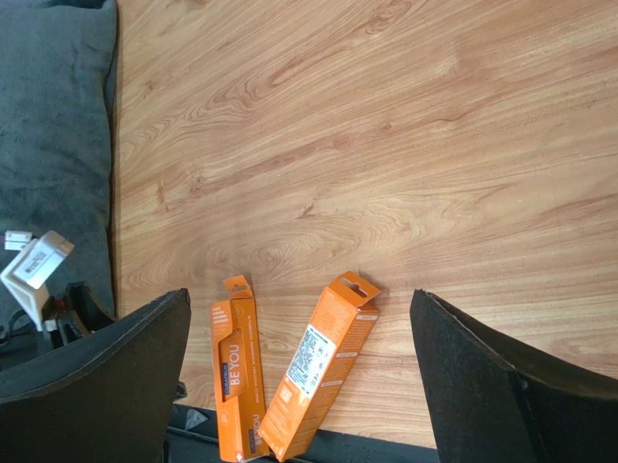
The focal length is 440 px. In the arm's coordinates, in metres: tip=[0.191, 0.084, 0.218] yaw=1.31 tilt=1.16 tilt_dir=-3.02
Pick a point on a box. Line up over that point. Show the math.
Box: pixel (347, 314)
Going straight down, the gripper lands at: (501, 299)
Gap right in the picture ~ -0.109 m
Gap up in the picture ~ -0.009 m
Picture right, in the arm's axes = (cos(yaw), sin(yaw)) = (cos(1.31), sin(1.31)) = (0.258, 0.966)
Picture up, in the arm's axes = (-sin(yaw), cos(yaw)) = (-0.966, 0.258)
Move = gap right * picture right + gap up * picture up = -0.109 * (0.258, 0.966) + (-0.009) * (-0.966, 0.258) = (-0.019, -0.108) m
Goal = tip + move = (0.191, 0.084) + (-0.019, -0.108) = (0.172, -0.024) m
Distance to move = sqrt((-0.019)**2 + (-0.108)**2) = 0.110 m
Lined up to begin with (within 0.02 m)? 0.110 >= 0.02, so no
